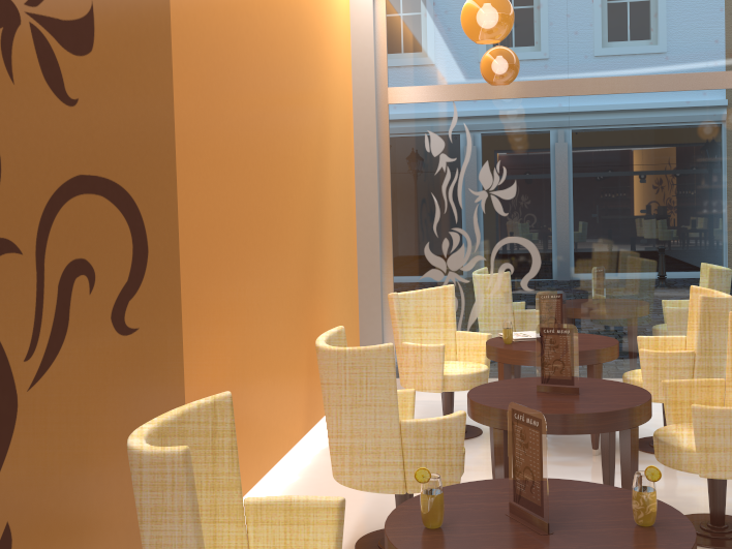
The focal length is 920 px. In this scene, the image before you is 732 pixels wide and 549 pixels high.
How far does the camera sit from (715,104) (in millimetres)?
7434

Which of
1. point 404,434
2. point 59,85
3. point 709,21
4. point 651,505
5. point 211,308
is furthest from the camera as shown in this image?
point 709,21

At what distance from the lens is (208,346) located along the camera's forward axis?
437cm

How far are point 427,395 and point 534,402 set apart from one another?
362 centimetres

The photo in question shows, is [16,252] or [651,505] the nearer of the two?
[651,505]

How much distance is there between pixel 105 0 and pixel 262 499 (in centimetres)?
188

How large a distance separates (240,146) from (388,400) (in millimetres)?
1723

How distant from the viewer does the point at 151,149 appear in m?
3.76

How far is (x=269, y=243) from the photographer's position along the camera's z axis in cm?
538

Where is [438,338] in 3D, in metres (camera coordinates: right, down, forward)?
(0.54, 0.47, 6.76)

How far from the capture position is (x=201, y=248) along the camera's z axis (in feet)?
14.1

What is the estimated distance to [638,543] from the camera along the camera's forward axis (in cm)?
244

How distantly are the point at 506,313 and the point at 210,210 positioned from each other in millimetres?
4025

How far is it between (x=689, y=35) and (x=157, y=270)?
17.8 feet

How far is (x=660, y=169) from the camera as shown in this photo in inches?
297

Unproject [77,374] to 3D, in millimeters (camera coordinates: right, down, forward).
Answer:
(-975, 338, 3140)

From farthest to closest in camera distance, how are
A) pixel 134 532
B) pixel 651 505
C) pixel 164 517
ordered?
1. pixel 134 532
2. pixel 651 505
3. pixel 164 517

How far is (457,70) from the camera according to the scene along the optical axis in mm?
7799

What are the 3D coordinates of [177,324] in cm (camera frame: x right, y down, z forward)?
(-82, 21, 400)

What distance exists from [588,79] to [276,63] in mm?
3160

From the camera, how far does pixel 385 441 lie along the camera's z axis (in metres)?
3.97

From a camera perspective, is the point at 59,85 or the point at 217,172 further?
the point at 217,172
